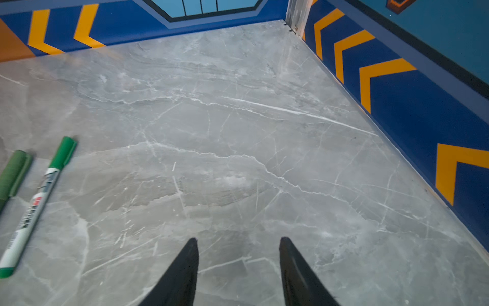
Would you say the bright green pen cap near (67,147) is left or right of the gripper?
Left
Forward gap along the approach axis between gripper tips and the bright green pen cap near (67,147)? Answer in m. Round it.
Around 0.13 m
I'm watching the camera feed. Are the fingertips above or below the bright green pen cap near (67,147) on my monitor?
Below
